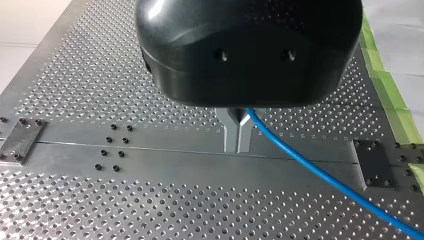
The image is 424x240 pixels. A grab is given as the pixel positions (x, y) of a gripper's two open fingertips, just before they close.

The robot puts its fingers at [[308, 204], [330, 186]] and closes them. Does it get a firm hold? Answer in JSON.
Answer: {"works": true}

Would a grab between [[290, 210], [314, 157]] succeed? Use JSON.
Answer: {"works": true}

